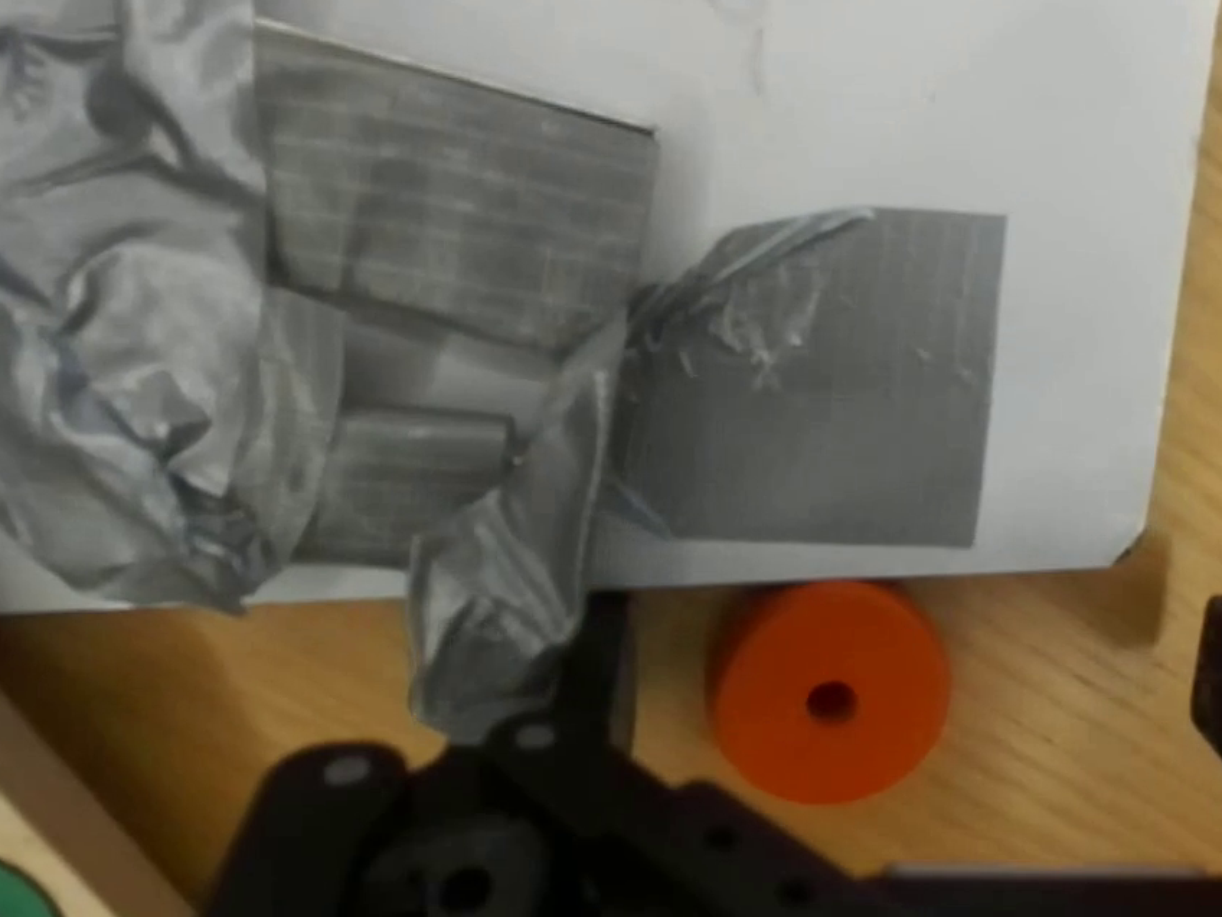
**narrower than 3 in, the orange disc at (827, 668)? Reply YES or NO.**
YES

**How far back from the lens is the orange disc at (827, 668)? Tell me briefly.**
The orange disc at (827, 668) sits about 5.9 in away.

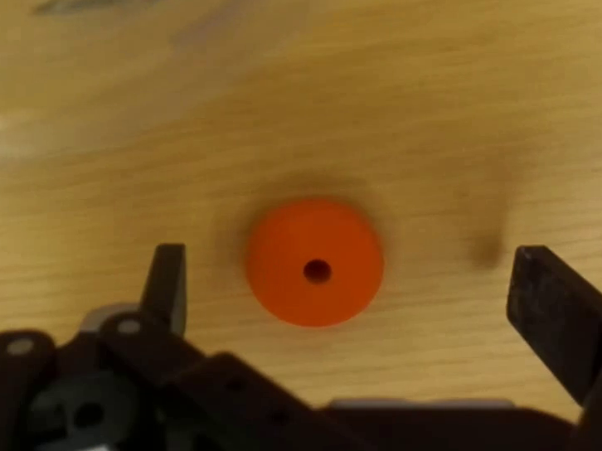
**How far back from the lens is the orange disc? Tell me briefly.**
The orange disc sits about 6.5 in away.

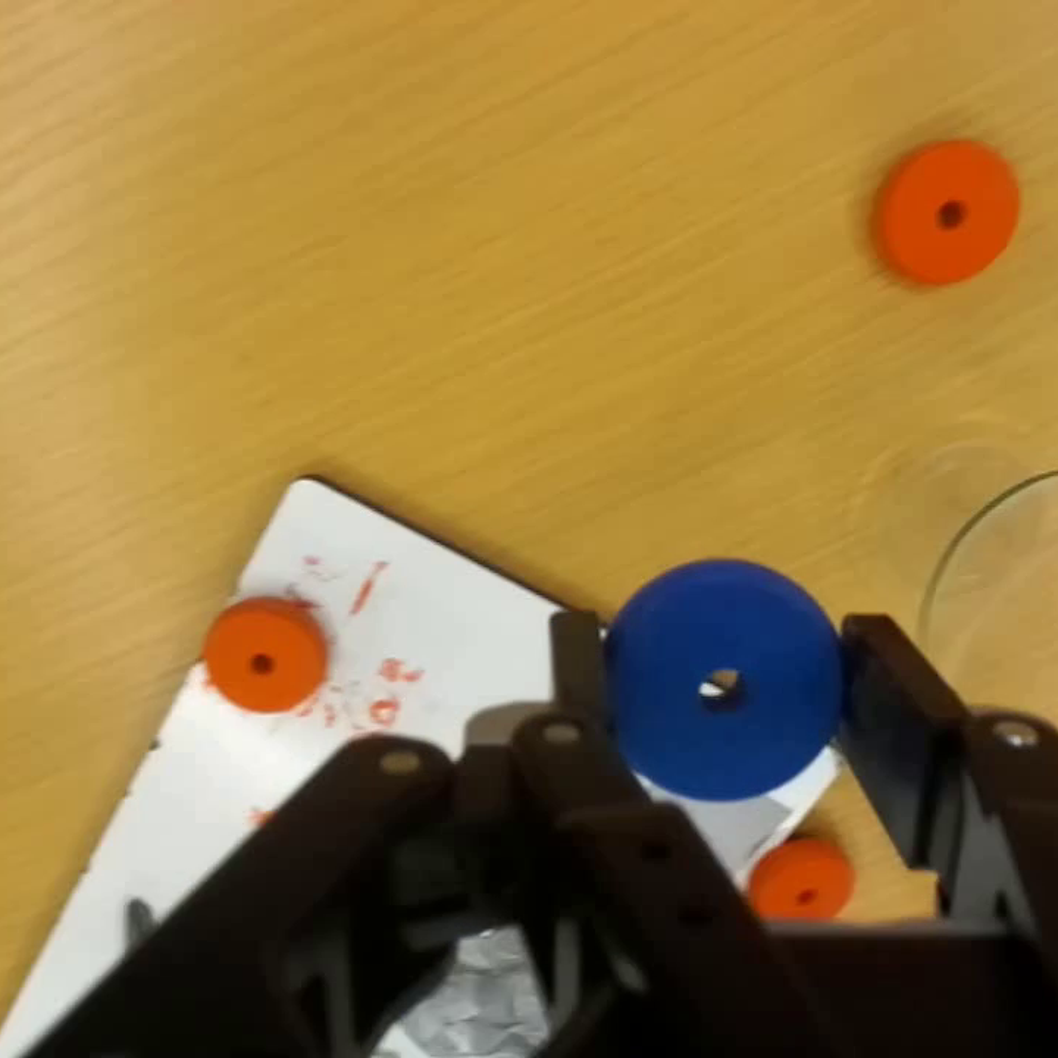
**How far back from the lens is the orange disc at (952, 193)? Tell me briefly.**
The orange disc at (952, 193) sits about 11.1 in away.

